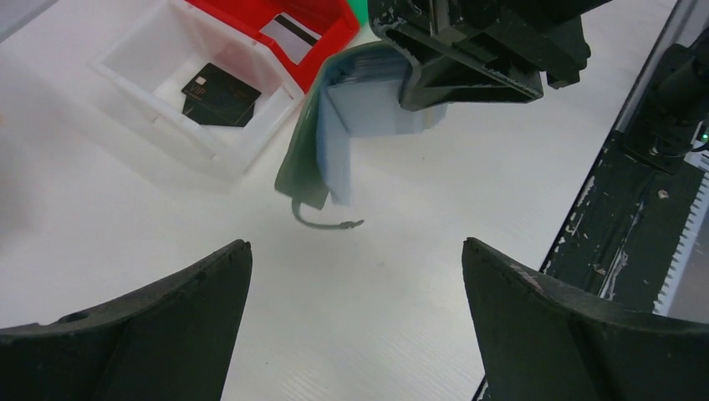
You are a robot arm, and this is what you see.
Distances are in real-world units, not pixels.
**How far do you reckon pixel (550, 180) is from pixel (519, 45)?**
Approximately 0.352 m.

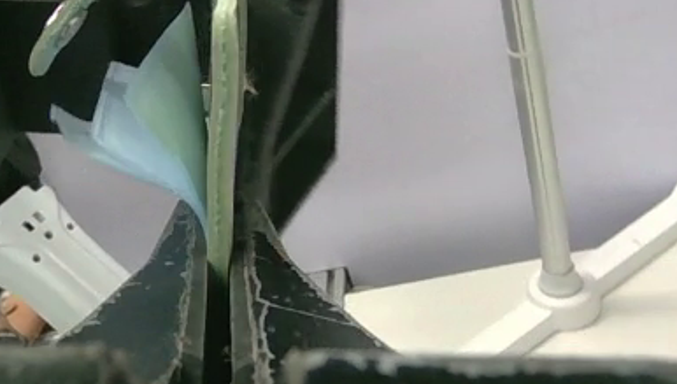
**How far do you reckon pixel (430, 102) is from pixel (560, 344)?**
Approximately 0.241 m.

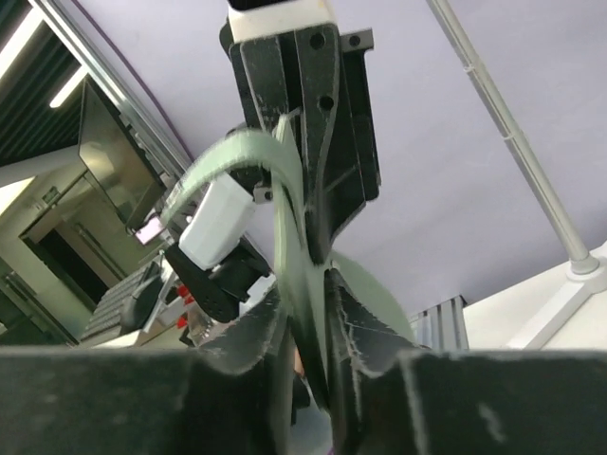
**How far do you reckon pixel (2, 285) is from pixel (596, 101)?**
Approximately 5.534 m.

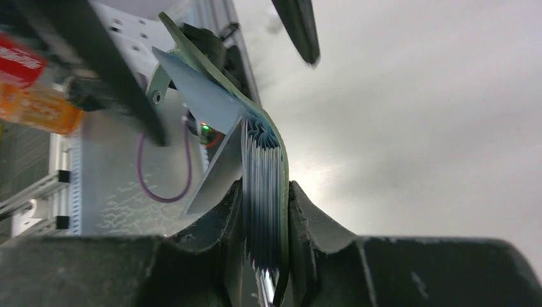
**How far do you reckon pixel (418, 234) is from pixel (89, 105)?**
Approximately 0.664 m.

